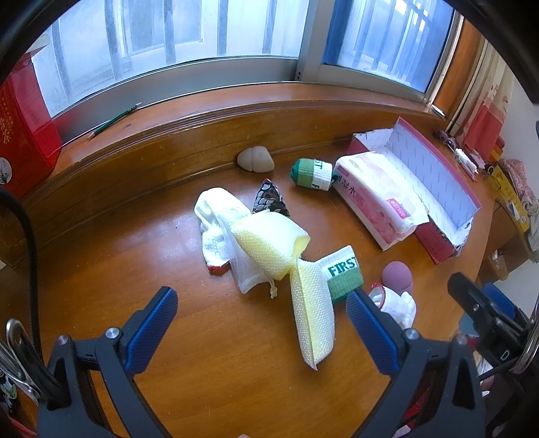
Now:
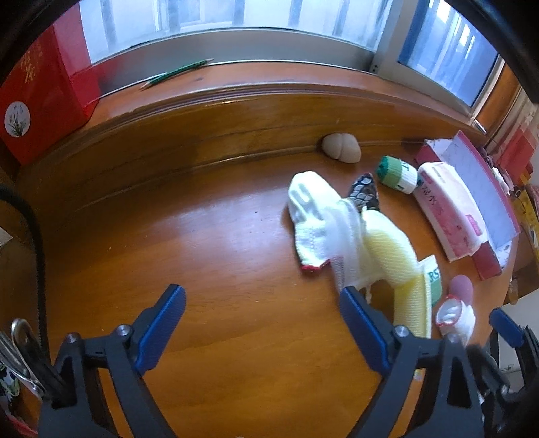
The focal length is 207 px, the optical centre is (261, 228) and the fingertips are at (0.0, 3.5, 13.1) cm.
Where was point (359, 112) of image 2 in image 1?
[272, 123]
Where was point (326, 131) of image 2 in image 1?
[241, 148]
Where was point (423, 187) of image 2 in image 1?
[342, 181]
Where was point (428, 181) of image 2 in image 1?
[345, 174]
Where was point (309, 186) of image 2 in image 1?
[211, 200]
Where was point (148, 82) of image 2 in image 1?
[93, 132]
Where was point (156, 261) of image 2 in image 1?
[108, 272]
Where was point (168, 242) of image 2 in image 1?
[115, 257]
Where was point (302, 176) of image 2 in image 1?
[207, 193]
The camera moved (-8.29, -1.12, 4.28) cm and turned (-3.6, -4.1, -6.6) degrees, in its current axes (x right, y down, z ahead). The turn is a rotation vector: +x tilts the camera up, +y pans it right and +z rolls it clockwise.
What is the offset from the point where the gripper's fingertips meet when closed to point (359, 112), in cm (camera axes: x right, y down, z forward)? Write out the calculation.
Same point in image 1: (272, 123)
Lens distortion: too large to triangulate
Estimated depth ≈ 22.9 cm
Right of the camera ≈ 13.6 cm
Down from the camera ≈ -16.1 cm
From the fingertips = (right, down, depth) − fingertips = (13.6, -16.1, 22.9) − (0.0, 3.5, 13.1) = (13.6, -19.6, 9.8) cm
If I closed now, would that point be between the fingertips? no
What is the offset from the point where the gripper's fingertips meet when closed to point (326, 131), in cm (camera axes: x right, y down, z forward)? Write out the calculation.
Same point in image 1: (241, 148)
Lens distortion: too large to triangulate
Estimated depth ≈ 24.8 cm
Right of the camera ≈ 8.8 cm
Down from the camera ≈ -13.1 cm
From the fingertips = (right, down, depth) − fingertips = (8.8, -13.1, 24.8) − (0.0, 3.5, 13.1) = (8.8, -16.6, 11.7) cm
If I closed now, would that point be between the fingertips? no
